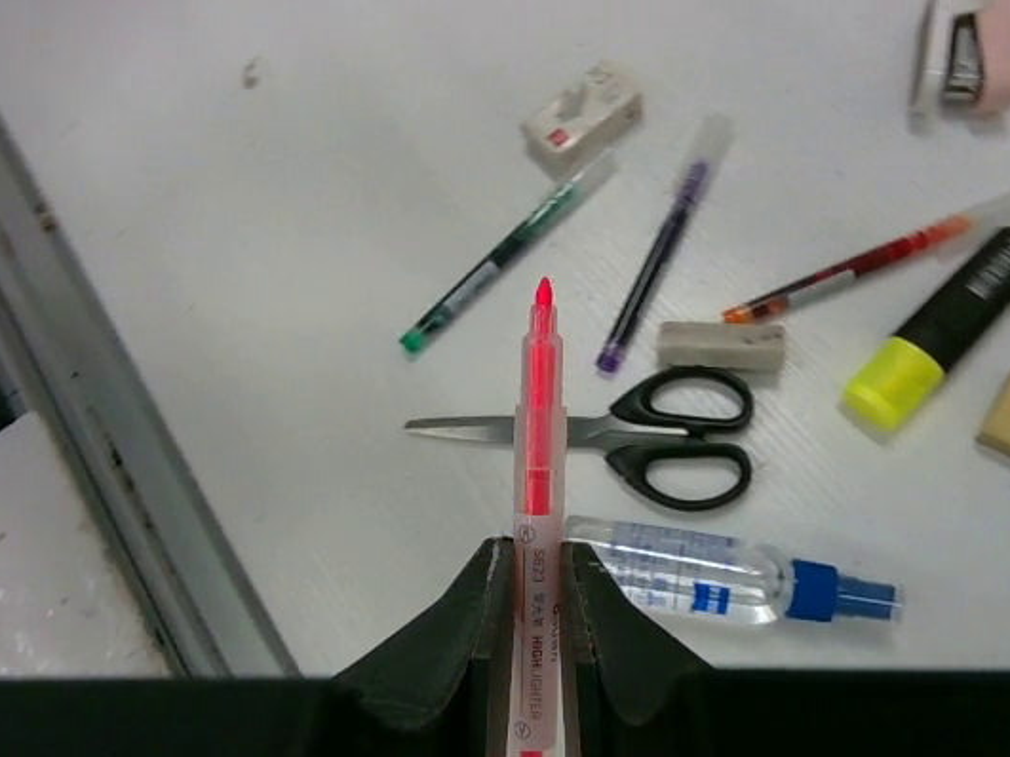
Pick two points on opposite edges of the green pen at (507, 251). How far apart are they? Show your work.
True span ≈ 14.0 cm
Opposite edges: (404, 346), (611, 156)
Span in the image = √((611 − 404)² + (346 − 156)²) = 281 px
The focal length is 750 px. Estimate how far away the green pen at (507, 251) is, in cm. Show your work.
Distance = focal length × true span ÷ span in the image = 750 × 14.0 ÷ 281 = 37.4 cm
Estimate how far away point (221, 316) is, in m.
0.390
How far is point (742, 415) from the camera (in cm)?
31.6
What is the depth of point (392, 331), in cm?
36.8
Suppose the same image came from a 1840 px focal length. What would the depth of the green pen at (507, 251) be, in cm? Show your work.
Distance = focal length × true span ÷ span in the image = 1840 × 14.0 ÷ 281 = 91.7 cm
